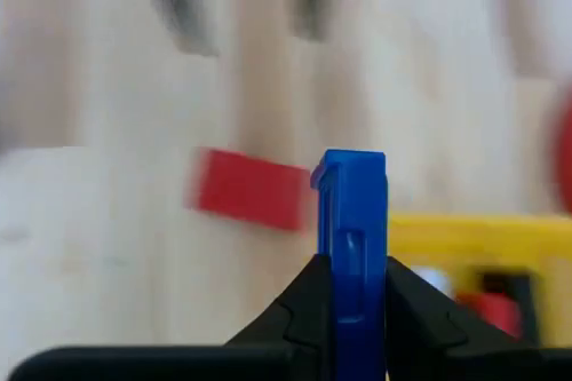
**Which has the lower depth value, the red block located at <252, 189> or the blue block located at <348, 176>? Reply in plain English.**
The blue block is closer.

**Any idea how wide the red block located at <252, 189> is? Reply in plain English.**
The red block located at <252, 189>: about 1.3 in.

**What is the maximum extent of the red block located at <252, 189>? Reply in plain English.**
Probably 2.2 in.

